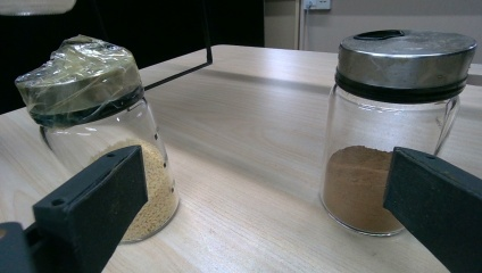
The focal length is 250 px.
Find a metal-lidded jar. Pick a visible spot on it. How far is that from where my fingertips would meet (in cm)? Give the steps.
Where the fingertips would meet: pixel (260, 151), depth ≈ 11.2 cm
Metal-lidded jar: pixel (402, 69), depth ≈ 9.9 cm
Ahead = object depth − fingertip depth = 9.9 − 11.2 = -1.3 cm
Right of the fingertips ≈ 5.7 cm
Down from the fingertips ≈ -3.3 cm
Distance = √(ahead² + right² + down²) = √((-1.3)² + 5.7² + (-3.3)²) = 6.7 cm
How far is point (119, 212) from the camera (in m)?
0.072
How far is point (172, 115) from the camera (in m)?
0.320
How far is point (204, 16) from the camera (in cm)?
47.5
